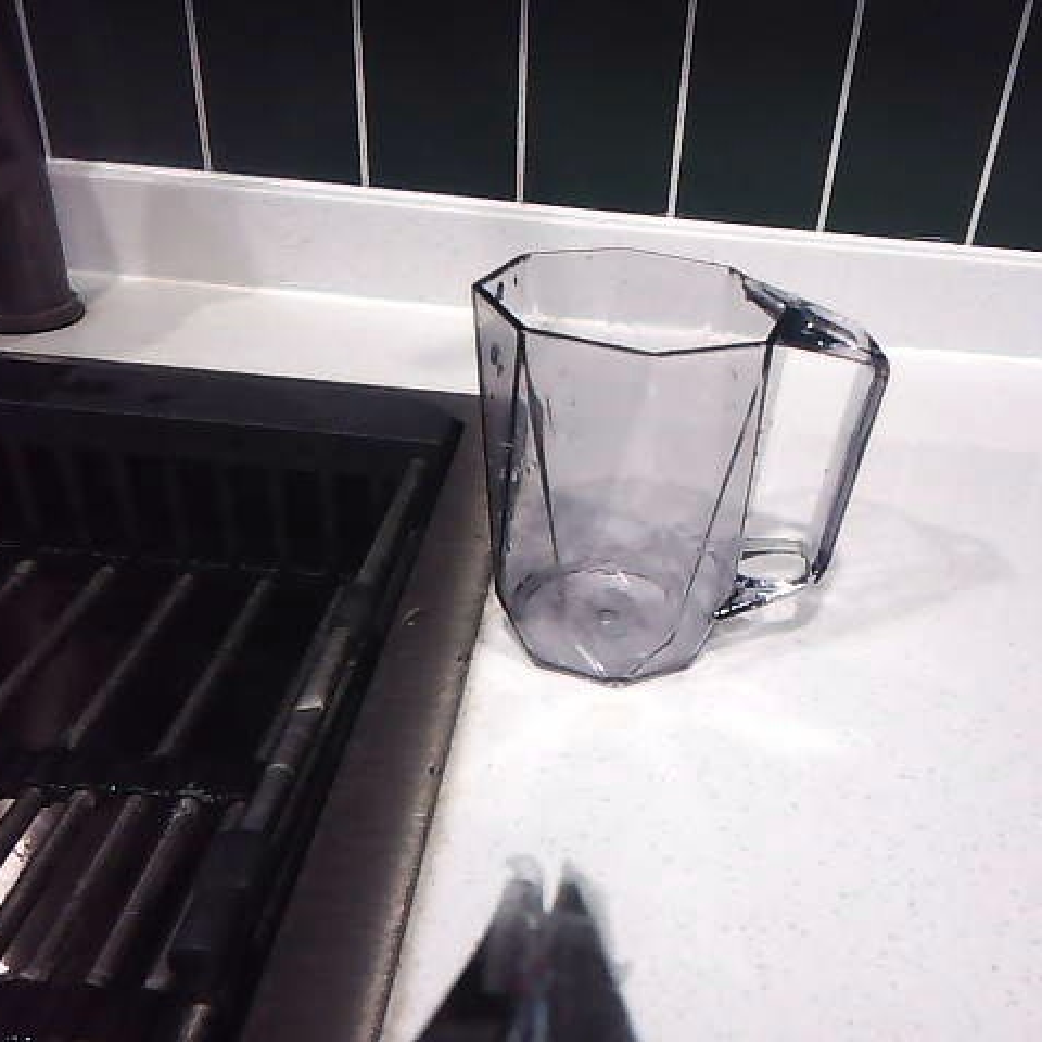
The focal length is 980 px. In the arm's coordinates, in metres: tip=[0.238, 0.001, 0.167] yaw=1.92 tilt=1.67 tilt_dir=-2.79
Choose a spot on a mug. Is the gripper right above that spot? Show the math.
Mug: at (641, 467)
Going straight down, the gripper lands: below the picture
Error right in the picture ≈ 0.008 m
Error up in the picture ≈ 0.146 m
Picture right, in the arm's axes = (cos(yaw), sin(yaw)) = (cos(1.92), sin(1.92)) = (-0.342, 0.940)
Picture up, in the arm's axes = (-sin(yaw), cos(yaw)) = (-0.940, -0.342)
Move = error right · picture right + error up · picture up = 0.008 · (-0.342, 0.940) + 0.146 · (-0.940, -0.342) = (-0.140, -0.042) m
New position = tip + move = (0.238, 0.001) + (-0.140, -0.042) = (0.098, -0.041) m
Length of the move = √((-0.140)² + (-0.042)²) = 0.146 m
Lined up (within 0.02 m)? 0.146 ≥ 0.02, so no
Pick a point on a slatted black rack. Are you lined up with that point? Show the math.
Slatted black rack: at (129, 676)
Going straight down, the gripper lands: below the picture
Error right in the picture ≈ -0.168 m
Error up in the picture ≈ 0.225 m
Picture right, in the arm's axes = (cos(yaw), sin(yaw)) = (cos(1.92), sin(1.92)) = (-0.342, 0.940)
Picture up, in the arm's axes = (-sin(yaw), cos(yaw)) = (-0.940, -0.342)
Move = error right · picture right + error up · picture up = -0.168 · (-0.342, 0.940) + 0.225 · (-0.940, -0.342) = (-0.154, -0.235) m
New position = tip + move = (0.238, 0.001) + (-0.154, -0.235) = (0.084, -0.234) m
Length of the move = √((-0.154)² + (-0.235)²) = 0.281 m
Lined up (within 0.02 m)? 0.281 ≥ 0.02, so no
